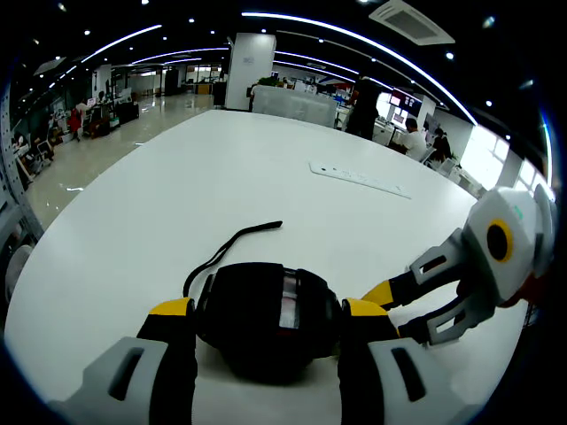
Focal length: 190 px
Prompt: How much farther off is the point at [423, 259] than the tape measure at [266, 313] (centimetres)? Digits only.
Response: 4.9

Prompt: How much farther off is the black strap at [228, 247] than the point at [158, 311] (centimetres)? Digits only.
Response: 12.7

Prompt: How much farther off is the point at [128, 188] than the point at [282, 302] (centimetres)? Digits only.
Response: 17.7

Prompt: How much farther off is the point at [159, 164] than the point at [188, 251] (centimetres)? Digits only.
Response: 13.7

